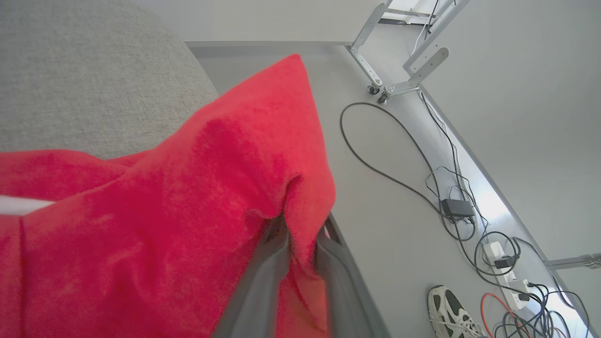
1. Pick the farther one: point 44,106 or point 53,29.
point 53,29
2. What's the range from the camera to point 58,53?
0.180 metres
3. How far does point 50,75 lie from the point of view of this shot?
0.167 metres
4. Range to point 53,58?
0.176 metres
